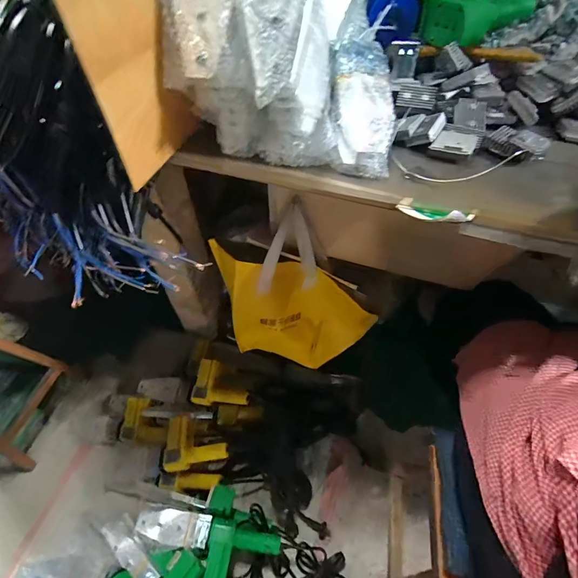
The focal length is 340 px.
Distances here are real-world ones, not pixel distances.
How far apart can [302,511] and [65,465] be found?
25.24 inches

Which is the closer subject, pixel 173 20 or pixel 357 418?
pixel 173 20

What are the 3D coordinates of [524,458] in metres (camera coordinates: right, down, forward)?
(0.232, 0.167, 0.330)

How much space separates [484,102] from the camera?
408mm

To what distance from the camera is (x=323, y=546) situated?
77.6 cm

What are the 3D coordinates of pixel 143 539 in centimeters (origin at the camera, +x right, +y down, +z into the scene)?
(-29.8, 51.5, 68.9)

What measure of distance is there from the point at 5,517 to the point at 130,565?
45.1cm

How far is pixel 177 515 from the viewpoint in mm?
721

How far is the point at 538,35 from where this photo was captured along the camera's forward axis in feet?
1.596

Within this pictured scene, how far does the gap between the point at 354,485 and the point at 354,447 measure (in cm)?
9.0

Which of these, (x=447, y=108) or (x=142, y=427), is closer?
(x=447, y=108)

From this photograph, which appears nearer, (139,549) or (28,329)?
(139,549)

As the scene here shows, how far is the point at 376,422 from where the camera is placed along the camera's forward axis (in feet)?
3.109

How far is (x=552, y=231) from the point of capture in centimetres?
32.1

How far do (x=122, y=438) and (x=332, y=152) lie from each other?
33.97 inches

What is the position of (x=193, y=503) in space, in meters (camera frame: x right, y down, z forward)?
(-0.218, 0.489, 0.767)

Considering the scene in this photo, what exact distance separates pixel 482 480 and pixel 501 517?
0.041 m

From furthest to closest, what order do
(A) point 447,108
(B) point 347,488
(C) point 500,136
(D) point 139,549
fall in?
(B) point 347,488
(D) point 139,549
(A) point 447,108
(C) point 500,136

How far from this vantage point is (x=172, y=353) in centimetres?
111.6

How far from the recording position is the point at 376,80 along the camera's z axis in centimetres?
37.7

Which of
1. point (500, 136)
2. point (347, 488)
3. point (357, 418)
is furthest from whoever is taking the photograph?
point (357, 418)

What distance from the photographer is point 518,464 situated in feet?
1.083

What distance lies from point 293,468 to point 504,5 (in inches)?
38.48
